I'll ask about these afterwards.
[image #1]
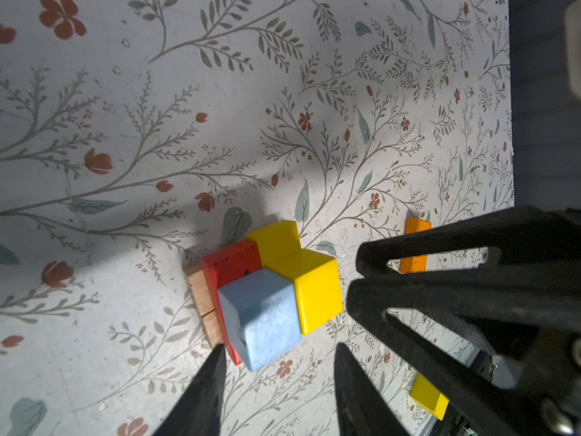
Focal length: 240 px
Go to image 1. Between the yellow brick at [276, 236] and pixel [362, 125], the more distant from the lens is pixel [362, 125].
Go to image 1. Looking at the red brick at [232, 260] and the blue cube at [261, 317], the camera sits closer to the blue cube.
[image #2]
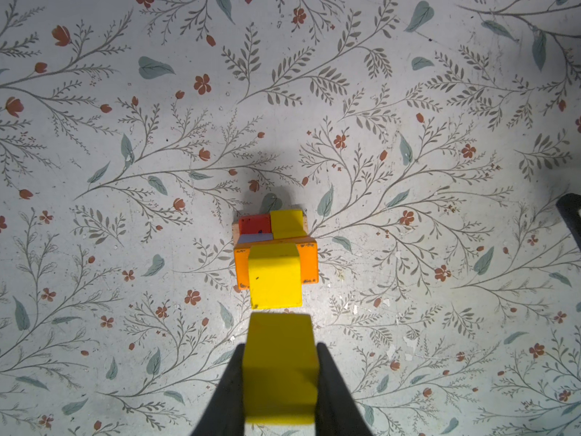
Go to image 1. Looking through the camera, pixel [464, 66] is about thirty-four centimetres away.
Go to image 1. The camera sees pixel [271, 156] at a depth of eighteen centimetres.
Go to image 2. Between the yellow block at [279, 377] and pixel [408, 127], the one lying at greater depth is pixel [408, 127].
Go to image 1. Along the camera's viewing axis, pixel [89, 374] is twelve centimetres out.
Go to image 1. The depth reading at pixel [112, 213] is twelve centimetres.
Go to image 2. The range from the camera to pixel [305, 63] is twenty-four centimetres.
